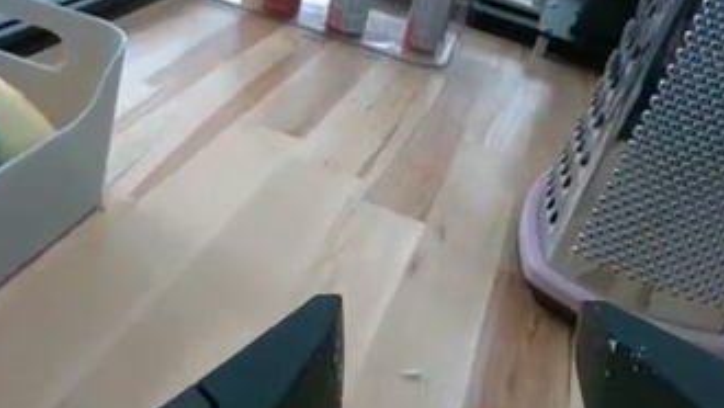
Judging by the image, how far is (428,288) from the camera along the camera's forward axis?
35.8 centimetres

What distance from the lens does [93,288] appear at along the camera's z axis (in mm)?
316

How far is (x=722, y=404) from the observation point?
0.227 feet

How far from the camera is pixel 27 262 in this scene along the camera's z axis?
1.050 ft

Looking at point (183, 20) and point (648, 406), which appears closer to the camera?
point (648, 406)

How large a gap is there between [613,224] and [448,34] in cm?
37.4

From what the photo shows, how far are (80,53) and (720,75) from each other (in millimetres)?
299

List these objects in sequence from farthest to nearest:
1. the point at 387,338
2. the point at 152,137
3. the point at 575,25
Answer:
1. the point at 575,25
2. the point at 152,137
3. the point at 387,338

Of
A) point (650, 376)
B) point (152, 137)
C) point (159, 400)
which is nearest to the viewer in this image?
point (650, 376)

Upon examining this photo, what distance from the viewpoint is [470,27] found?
31.45 inches

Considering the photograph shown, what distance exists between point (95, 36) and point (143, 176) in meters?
0.082

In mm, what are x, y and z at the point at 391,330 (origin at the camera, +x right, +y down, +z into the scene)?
(14, 58, 326)

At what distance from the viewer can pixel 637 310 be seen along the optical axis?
1.167 ft

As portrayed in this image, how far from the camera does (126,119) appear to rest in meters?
0.444

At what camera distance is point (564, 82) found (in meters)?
0.698

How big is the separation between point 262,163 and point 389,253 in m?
0.105

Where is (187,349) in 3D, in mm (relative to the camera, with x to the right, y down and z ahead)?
(-72, 60, 296)

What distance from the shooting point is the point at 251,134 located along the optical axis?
460mm

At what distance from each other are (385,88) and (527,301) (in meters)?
0.265

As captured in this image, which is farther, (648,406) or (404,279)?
(404,279)

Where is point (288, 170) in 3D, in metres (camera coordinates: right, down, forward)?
(-0.044, -0.020, 0.430)

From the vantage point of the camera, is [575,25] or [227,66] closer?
[227,66]

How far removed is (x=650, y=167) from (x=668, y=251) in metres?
0.044
